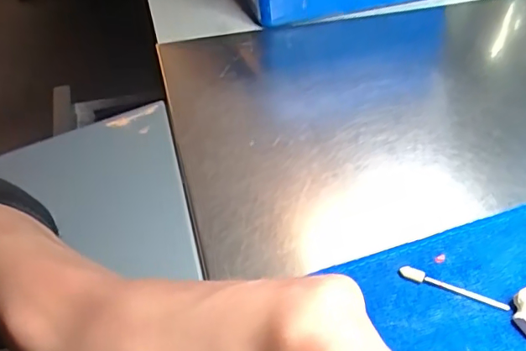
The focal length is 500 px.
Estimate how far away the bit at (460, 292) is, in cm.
21.9
